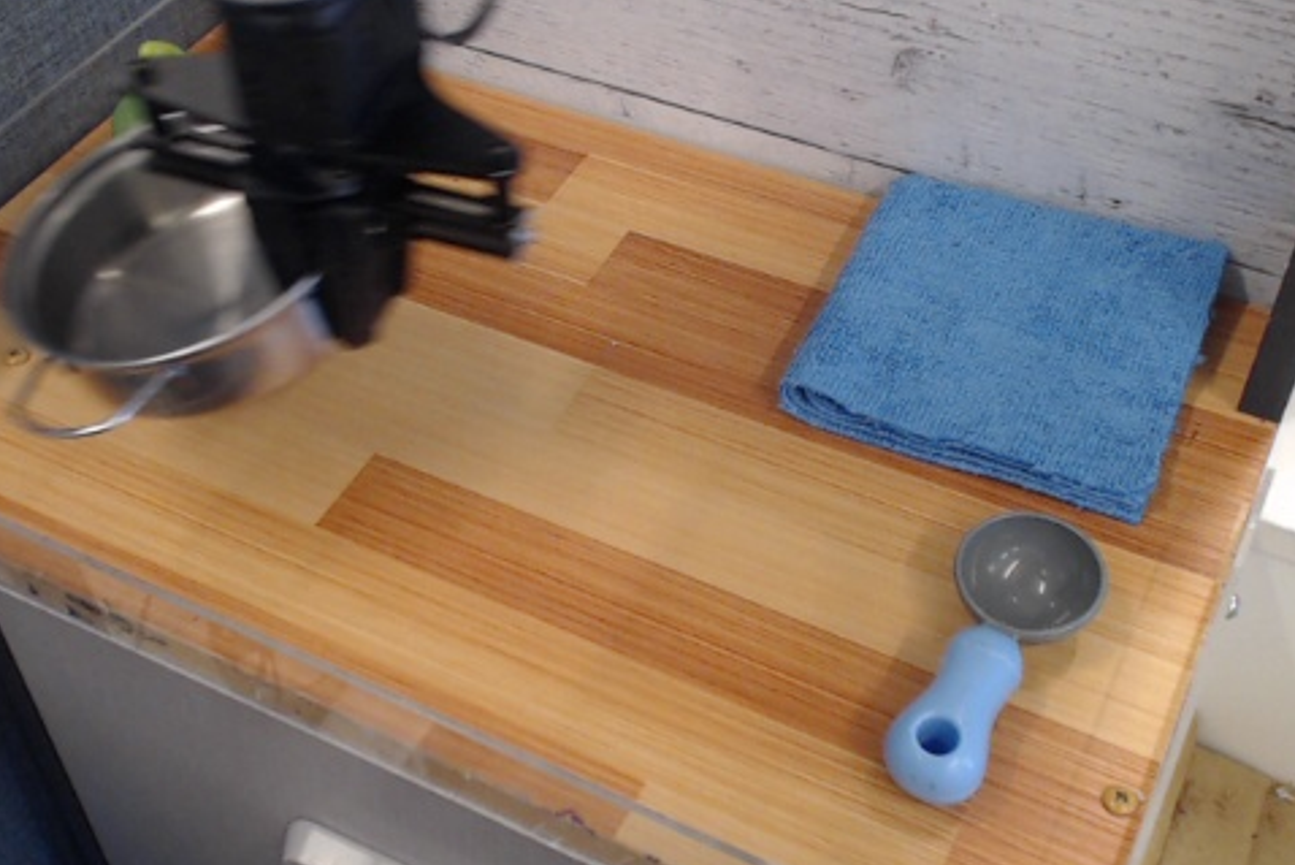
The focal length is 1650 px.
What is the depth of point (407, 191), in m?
0.395
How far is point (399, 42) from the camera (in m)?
0.389
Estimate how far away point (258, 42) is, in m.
0.361
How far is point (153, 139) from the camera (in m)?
0.410
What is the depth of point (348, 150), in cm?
37.8
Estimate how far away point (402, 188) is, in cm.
39.6
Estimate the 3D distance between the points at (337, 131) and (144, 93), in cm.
5.5
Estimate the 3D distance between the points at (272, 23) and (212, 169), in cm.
6.3
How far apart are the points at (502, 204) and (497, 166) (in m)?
0.015
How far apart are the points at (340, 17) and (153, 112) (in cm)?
7.2
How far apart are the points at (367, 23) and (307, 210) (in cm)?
5.6
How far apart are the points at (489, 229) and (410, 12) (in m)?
0.055
